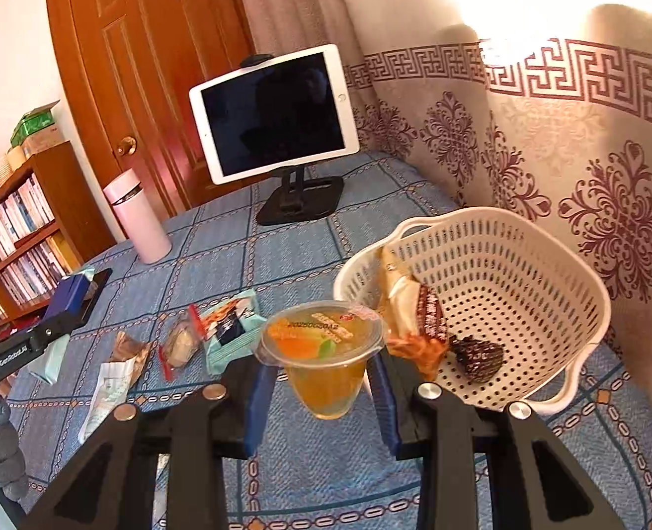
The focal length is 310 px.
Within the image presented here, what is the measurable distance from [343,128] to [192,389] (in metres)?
0.379

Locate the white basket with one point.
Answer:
(587, 290)

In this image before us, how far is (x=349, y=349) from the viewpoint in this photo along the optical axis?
95 mm

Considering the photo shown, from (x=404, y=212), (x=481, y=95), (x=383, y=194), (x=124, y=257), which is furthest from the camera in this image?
(x=124, y=257)

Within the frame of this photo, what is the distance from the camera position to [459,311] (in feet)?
0.813

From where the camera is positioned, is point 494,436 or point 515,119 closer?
point 494,436

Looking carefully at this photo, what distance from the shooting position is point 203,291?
379mm

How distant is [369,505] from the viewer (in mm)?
147

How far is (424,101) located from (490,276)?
11.59 inches

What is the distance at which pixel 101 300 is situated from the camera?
1.411 feet

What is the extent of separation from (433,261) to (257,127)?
32.2cm

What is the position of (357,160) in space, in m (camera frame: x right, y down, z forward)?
(0.063, -0.211, 0.589)

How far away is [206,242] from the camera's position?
490mm

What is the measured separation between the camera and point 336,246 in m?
0.385

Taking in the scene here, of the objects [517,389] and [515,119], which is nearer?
[517,389]

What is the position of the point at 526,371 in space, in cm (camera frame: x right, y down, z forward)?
(14.9, 8.0, 18.3)

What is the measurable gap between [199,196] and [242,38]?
23.79 inches

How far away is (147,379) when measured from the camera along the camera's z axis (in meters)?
0.273
